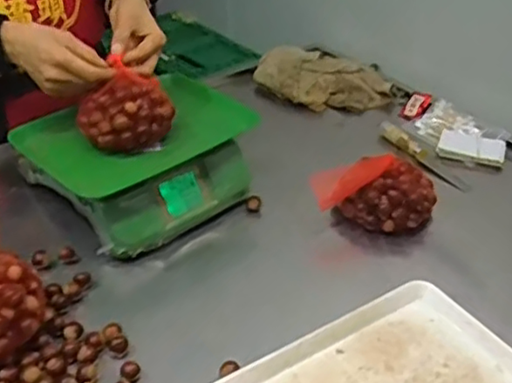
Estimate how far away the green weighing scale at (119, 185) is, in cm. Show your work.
Opposite edges: (30, 182), (243, 105)
True size ≈ 32.8 cm
Size in the image = √((243 - 30)² + (182 - 105)²) = 226 px
Focal length ≈ 660 px
Distance = focal length × true size / size in the image = 660 × 32.8 / 226 = 95.8 cm
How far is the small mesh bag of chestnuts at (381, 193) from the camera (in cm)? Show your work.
Opposite edges: (313, 191), (435, 192)
True size ≈ 17.9 cm
Size in the image = √((435 - 313)² + (192 - 191)²) = 122 px
Distance = focal length × true size / size in the image = 660 × 17.9 / 122 = 96.8 cm
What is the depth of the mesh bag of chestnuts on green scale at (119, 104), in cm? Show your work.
Opposite edges: (150, 75), (104, 151)
True size ≈ 12.2 cm
Size in the image = √((150 - 104)² + (151 - 75)²) = 89 px
Distance = focal length × true size / size in the image = 660 × 12.2 / 89 = 90.5 cm
